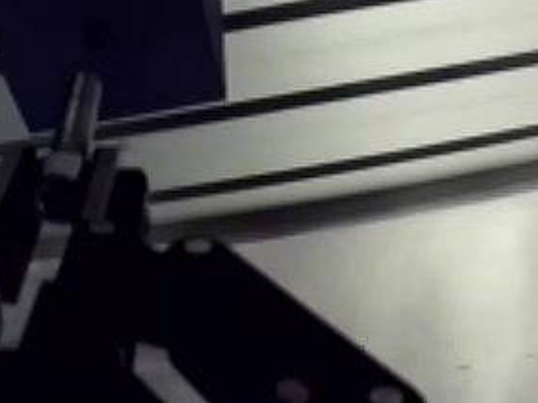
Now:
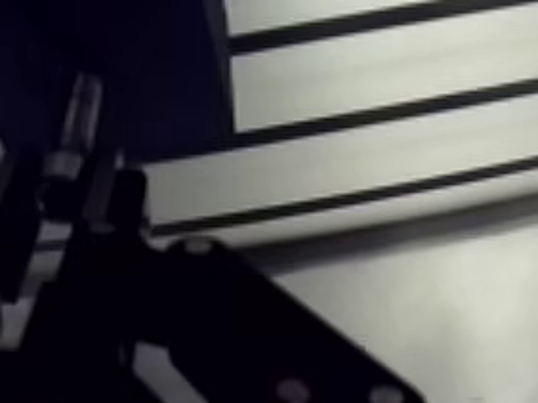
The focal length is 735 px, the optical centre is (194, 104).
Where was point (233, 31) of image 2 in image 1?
[227, 9]
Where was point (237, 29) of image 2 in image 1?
[230, 7]
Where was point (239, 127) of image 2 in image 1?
[231, 98]
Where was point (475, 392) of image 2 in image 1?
[462, 359]
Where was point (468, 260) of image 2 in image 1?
[451, 228]
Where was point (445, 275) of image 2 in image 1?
[429, 242]
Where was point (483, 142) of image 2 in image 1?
[462, 115]
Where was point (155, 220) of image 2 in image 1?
[157, 186]
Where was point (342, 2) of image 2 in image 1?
out of view
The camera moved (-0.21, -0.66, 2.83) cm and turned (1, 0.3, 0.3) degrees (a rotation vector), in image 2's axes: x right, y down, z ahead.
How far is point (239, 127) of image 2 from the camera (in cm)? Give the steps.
Match in image 1: (231, 98)
Lens distortion: small
Corrected for the turn = (231, 98) rotated by (-1, -0.3, -0.3) degrees = (227, 111)
Parallax in y = 111 - 127 = -16 px
Pixels from centre = 111 - 104 = 7 px
Depth = (focal length * move down - pixels from centre * move ahead) / parallax = (735 * (-0.66) - 7 * 2.83) / (-16) = (-485.1 - 19.81) / (-16) = -504.91 / (-16) = 31.6 cm
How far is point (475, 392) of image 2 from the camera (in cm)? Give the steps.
Match in image 1: (462, 359)
Lens distortion: too large to triangulate
Depth by eye ≈ 45.4 cm
